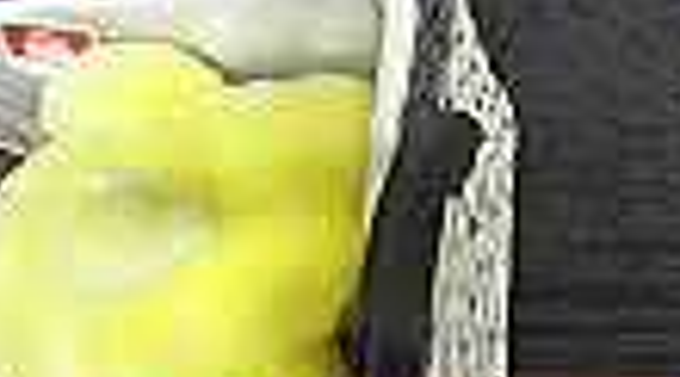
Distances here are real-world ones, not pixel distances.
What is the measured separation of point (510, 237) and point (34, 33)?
275 millimetres

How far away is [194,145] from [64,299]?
0.077 meters

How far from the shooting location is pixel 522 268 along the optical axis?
305mm

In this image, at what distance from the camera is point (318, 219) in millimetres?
222

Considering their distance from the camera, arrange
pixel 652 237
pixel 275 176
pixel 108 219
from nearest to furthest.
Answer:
pixel 108 219 < pixel 275 176 < pixel 652 237

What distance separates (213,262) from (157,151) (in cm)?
5.1

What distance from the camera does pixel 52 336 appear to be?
0.199m

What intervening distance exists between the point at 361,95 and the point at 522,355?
0.534 ft

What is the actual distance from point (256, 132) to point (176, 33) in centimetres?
7.4

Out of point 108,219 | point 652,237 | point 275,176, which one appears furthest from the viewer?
point 652,237

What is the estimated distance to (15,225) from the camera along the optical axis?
208 mm

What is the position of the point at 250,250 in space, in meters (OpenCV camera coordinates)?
(-0.036, 0.024, 0.211)

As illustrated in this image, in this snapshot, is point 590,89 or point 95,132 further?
point 590,89

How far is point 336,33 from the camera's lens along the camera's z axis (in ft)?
0.771

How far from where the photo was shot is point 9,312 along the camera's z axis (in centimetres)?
20.4

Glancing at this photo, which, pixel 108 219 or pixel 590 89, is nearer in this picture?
pixel 108 219

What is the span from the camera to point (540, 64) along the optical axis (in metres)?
0.324

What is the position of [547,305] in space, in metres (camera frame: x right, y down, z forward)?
(0.107, 0.061, 0.297)

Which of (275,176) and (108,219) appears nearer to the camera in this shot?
(108,219)

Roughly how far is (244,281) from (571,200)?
0.188 m

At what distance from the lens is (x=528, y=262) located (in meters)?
0.305

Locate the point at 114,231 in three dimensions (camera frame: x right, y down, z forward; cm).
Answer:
(-7.5, 1.4, 17.2)

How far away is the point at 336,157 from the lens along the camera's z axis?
22.9 centimetres
